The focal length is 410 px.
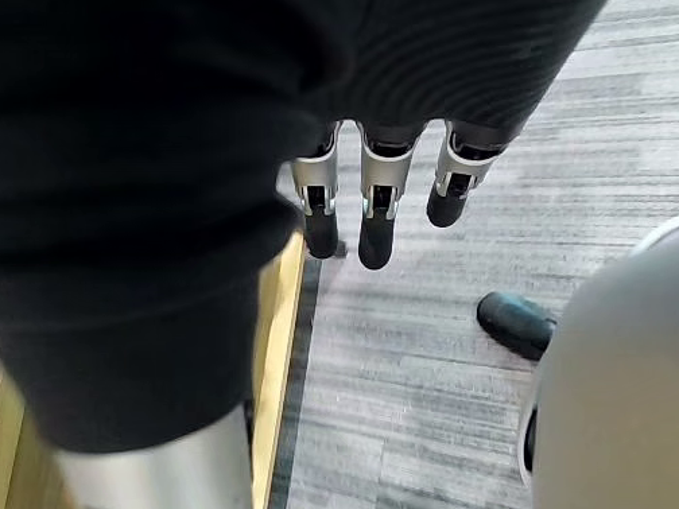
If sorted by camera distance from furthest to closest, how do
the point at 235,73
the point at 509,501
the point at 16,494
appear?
the point at 509,501, the point at 16,494, the point at 235,73

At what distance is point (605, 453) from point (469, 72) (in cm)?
11.7

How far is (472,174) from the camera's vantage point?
0.453 ft

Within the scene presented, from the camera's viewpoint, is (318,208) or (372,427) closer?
(318,208)

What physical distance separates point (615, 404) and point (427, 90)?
10.8cm

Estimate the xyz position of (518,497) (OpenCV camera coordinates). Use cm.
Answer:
(22.3, 30.5, 49.1)

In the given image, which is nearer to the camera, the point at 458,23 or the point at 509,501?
the point at 458,23

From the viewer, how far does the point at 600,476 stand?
11.7 cm

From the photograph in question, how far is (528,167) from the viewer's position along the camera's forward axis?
57.6cm

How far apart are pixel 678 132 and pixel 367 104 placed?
0.63m

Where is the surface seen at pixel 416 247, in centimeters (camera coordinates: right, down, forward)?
(11.6, -1.1, 61.0)

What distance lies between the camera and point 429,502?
52.7cm

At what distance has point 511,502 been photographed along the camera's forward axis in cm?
49.2

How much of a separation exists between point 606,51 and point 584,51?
29 millimetres

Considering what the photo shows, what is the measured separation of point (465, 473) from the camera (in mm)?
519

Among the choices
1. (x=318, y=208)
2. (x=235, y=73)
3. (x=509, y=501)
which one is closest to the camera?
(x=235, y=73)

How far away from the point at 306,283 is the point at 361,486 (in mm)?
314

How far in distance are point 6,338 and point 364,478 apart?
60.7 centimetres

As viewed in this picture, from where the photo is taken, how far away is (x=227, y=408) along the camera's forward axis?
2.37 inches

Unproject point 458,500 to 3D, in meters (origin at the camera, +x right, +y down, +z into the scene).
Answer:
(0.156, 0.322, 0.514)

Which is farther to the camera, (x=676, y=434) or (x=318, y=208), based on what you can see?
(x=318, y=208)

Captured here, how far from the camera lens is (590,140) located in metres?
0.55

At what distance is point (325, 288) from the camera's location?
651 mm
